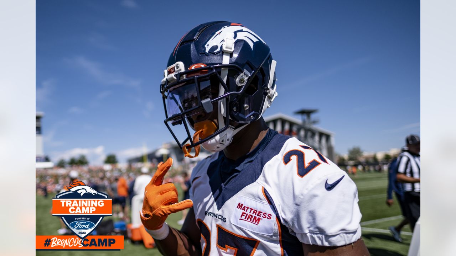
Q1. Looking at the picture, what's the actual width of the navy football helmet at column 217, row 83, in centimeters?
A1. 24.4 centimeters

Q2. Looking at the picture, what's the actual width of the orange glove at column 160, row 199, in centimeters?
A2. 11.4 centimeters

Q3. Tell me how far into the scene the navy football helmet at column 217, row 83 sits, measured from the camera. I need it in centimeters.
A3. 78.0 centimeters

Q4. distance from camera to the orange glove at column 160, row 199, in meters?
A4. 0.798 meters

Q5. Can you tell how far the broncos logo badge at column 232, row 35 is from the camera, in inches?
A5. 31.6 inches

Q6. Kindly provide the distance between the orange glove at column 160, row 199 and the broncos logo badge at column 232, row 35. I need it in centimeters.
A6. 41.1 centimeters

